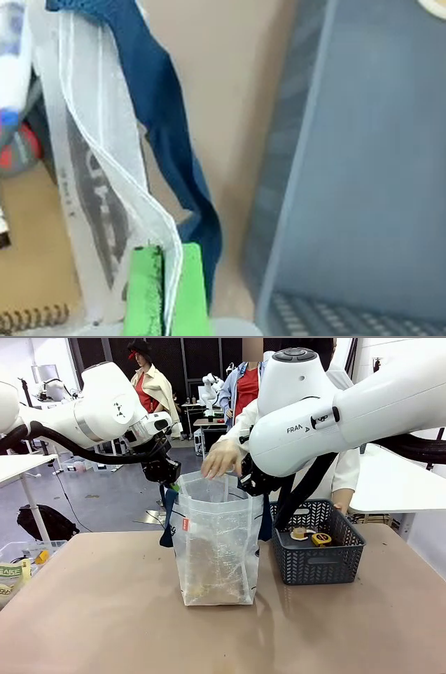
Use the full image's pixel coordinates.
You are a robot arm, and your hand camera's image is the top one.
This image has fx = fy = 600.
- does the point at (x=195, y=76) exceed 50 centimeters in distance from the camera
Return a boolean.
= False
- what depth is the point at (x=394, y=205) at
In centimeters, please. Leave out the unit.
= 43.0
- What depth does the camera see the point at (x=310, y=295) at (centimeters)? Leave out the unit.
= 41.8
